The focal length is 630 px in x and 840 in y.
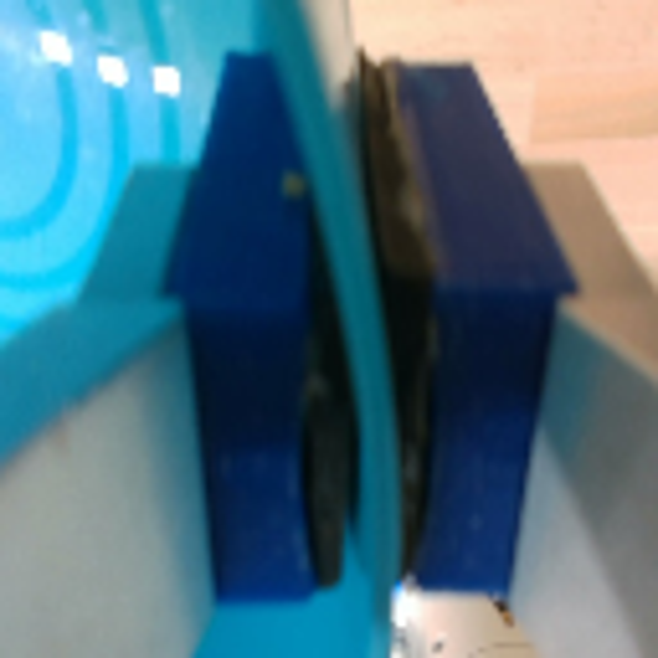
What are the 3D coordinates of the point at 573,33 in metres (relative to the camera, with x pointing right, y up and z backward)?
(0.159, 0.144, -0.418)

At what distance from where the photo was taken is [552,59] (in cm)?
42.4

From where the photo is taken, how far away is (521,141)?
44.7 cm

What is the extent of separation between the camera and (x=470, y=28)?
416 mm

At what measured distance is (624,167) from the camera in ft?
1.489

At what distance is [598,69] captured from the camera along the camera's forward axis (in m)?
0.427

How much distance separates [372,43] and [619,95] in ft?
0.558

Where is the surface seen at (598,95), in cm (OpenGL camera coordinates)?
(18.2, 11.8, -43.3)

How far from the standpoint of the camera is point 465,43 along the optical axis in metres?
0.420

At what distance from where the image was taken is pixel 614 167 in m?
0.454

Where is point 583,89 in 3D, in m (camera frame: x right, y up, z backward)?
(0.171, 0.120, -0.432)

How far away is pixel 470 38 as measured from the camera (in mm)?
419

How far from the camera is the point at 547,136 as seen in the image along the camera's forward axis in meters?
0.445
